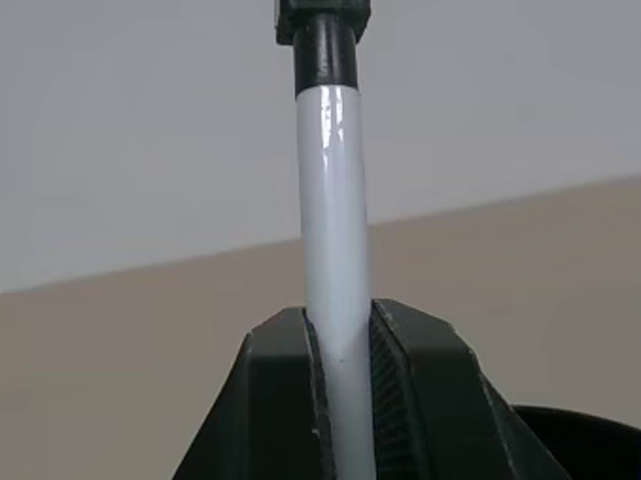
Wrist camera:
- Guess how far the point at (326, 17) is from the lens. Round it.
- About 11 cm
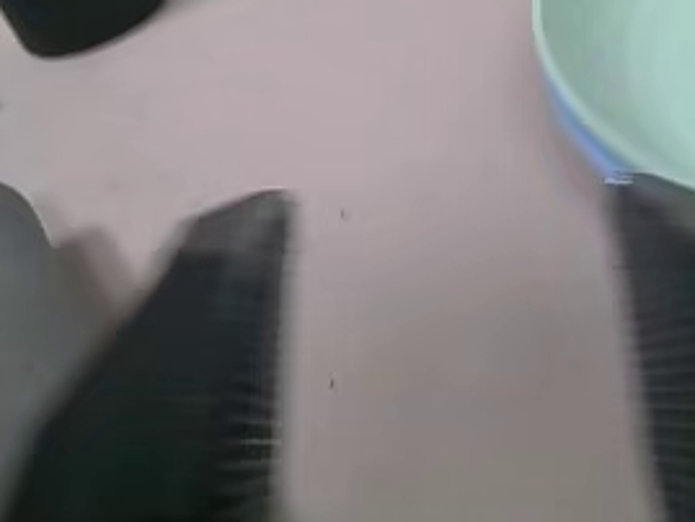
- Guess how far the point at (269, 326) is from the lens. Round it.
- About 9 cm
